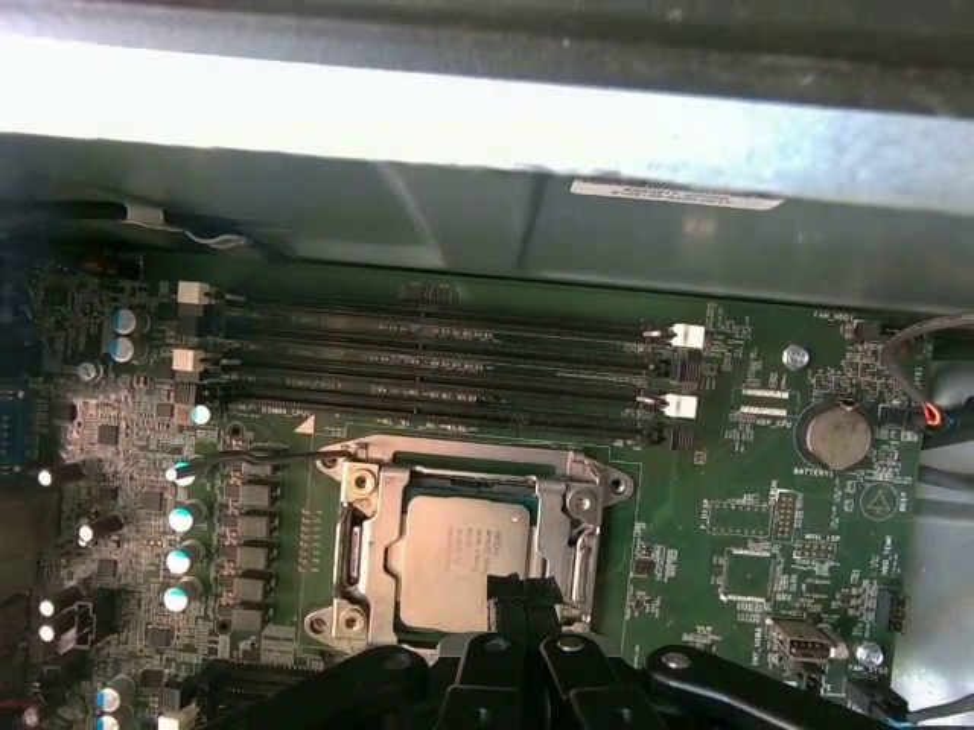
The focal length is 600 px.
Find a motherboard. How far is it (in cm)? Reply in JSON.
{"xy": [694, 460], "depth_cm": 19.8}
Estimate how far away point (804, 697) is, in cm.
9.7
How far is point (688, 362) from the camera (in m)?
0.183
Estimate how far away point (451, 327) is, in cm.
19.7
